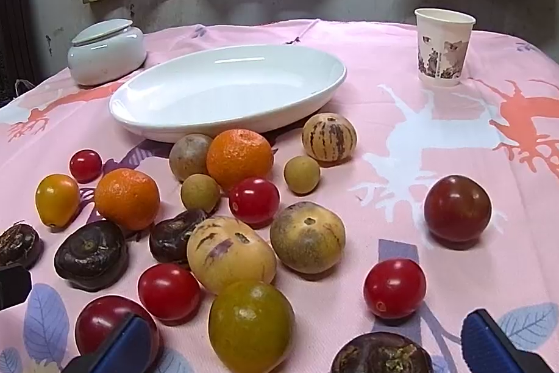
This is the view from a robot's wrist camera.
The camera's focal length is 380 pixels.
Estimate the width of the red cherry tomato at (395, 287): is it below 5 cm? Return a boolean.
True
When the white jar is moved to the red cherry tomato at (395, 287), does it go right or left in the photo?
right
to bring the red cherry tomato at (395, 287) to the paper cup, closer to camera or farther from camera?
farther
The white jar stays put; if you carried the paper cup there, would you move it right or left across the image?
left
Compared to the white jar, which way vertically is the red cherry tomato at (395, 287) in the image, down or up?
down
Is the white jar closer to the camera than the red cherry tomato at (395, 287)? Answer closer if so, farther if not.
farther
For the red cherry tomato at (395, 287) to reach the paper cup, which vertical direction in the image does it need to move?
up
